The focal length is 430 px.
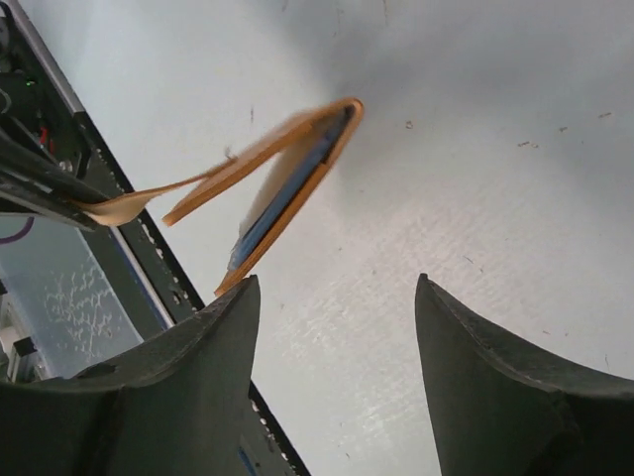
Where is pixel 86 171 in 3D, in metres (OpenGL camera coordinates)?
(-0.240, 0.070, -0.457)

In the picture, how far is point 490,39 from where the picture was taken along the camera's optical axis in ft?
0.588

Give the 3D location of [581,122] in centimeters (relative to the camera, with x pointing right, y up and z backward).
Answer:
(10.7, 4.7, -16.5)

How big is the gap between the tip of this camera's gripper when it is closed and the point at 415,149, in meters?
0.100

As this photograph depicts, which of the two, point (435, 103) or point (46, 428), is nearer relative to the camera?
point (46, 428)

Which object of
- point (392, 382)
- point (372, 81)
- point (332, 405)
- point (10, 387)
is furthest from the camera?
point (332, 405)

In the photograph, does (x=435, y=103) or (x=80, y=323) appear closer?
(x=435, y=103)

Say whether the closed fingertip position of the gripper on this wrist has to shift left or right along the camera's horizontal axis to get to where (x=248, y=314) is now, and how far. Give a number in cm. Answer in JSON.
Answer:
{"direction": "left", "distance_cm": 2.7}

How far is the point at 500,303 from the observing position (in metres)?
0.206

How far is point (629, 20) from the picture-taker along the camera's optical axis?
0.485ft

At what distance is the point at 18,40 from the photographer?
1.539ft

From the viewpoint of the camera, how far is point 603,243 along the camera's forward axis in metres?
0.170

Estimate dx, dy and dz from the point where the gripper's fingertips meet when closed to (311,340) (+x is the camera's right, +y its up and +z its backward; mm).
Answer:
(-11, -55, -153)

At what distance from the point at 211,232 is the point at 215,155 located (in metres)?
0.064

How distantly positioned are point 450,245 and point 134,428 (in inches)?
7.22

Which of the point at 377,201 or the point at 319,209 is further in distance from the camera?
the point at 319,209

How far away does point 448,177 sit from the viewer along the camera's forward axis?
207 mm

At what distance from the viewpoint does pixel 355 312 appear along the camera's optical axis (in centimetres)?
26.9

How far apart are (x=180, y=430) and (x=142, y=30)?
34.7 centimetres

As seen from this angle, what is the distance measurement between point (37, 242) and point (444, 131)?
2.008 ft

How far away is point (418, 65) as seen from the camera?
203 mm

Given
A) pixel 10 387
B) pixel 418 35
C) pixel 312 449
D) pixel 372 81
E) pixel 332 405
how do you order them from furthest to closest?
pixel 312 449 > pixel 332 405 > pixel 372 81 > pixel 418 35 > pixel 10 387

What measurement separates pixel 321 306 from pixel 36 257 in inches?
21.04

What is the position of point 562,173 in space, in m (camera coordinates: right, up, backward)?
(0.104, 0.027, -0.174)

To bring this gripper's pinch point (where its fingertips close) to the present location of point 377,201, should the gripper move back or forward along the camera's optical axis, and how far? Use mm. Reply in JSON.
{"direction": "forward", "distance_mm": 89}

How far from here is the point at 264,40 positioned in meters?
0.262
